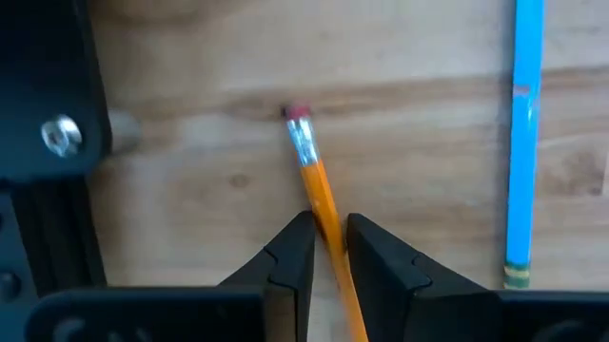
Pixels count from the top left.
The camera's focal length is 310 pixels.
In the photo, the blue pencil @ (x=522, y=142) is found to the right of the gripper.
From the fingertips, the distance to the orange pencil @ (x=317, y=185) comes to 1.8 cm.
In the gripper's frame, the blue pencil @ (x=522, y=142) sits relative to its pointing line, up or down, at 3.1 cm up.
